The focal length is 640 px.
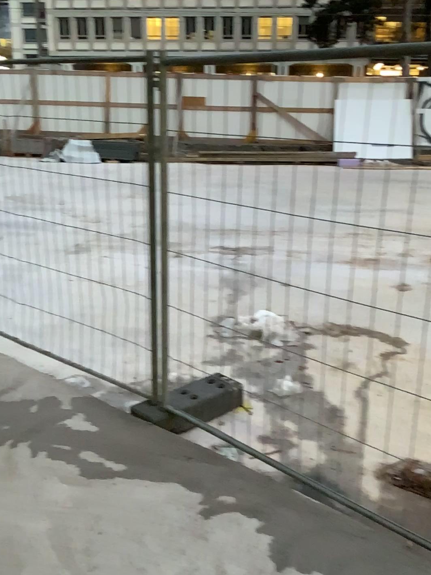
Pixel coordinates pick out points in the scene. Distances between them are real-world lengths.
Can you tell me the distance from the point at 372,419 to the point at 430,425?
0.32 m

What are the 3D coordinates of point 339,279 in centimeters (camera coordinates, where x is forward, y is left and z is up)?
(252, -49, 3)

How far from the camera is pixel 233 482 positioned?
282cm

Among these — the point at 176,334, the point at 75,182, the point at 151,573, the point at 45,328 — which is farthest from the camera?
the point at 45,328

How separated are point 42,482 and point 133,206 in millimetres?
1470

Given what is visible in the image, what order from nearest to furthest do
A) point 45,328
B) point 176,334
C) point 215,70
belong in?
point 215,70, point 176,334, point 45,328

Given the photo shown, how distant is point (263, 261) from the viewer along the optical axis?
9.22ft

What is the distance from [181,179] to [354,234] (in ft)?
3.49

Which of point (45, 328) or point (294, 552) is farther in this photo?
point (45, 328)

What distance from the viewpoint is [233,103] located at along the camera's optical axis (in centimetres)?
283

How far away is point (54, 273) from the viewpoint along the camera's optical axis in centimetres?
408

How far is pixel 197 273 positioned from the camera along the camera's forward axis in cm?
318

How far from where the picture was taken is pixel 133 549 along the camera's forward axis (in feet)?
7.76

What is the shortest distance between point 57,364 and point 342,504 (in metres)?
2.26

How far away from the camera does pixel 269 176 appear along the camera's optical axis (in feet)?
8.86

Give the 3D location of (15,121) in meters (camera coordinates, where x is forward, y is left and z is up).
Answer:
(4.02, 1.23, 1.01)

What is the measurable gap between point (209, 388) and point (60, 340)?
128cm

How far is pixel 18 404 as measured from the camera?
3723mm

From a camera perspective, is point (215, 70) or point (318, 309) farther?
point (215, 70)

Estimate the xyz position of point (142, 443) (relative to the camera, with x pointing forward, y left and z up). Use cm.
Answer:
(323, 37, -79)

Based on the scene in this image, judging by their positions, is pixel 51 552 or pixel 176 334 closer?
pixel 51 552

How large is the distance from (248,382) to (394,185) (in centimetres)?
207

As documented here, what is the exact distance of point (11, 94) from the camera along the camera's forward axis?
3.96m
